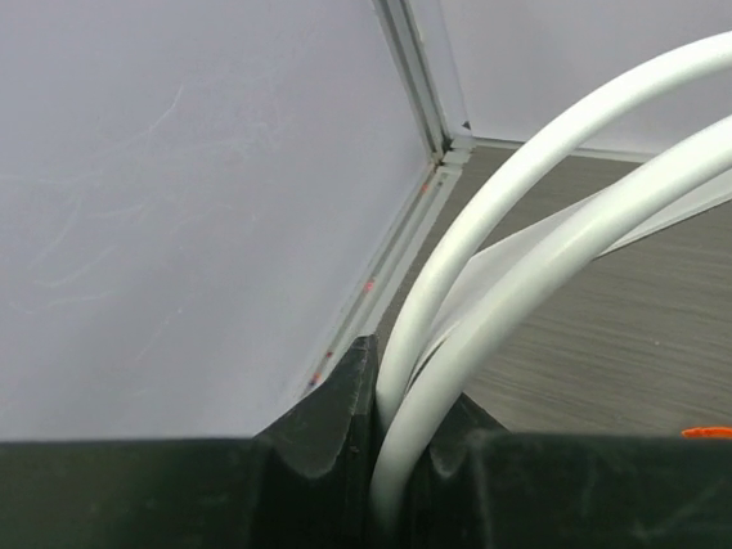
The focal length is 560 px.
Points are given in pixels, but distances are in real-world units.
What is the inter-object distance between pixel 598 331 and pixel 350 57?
39.6 cm

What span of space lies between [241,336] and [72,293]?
187 millimetres

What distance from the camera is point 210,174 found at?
0.51 metres

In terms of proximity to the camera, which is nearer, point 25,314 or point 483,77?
point 25,314

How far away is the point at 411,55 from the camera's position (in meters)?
0.69

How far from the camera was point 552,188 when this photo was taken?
656 mm

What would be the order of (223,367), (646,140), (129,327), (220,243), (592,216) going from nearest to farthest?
1. (592,216)
2. (129,327)
3. (220,243)
4. (223,367)
5. (646,140)

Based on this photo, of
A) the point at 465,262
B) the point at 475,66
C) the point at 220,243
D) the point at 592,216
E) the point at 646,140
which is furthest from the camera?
the point at 475,66

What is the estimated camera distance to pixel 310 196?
0.62m

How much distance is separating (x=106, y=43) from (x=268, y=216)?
0.711ft

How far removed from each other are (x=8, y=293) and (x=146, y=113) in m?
0.17

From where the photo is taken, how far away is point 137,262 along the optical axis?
46.4cm

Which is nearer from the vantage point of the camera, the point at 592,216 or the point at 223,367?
the point at 592,216

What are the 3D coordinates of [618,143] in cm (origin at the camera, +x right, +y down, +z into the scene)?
(30.5, -15.9, 65.7)

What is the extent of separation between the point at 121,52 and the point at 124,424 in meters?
0.30

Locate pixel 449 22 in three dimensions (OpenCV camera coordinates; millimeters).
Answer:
(98, -293, 647)

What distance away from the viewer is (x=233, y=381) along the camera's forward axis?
0.59 metres

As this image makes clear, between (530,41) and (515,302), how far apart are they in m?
0.62

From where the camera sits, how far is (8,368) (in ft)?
1.31

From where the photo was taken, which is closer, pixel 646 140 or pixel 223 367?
pixel 223 367

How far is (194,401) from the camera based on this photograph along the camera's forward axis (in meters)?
0.55

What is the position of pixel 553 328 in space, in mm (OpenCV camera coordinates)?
(189, 54, 548)

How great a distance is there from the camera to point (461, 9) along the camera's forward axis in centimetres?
62.8
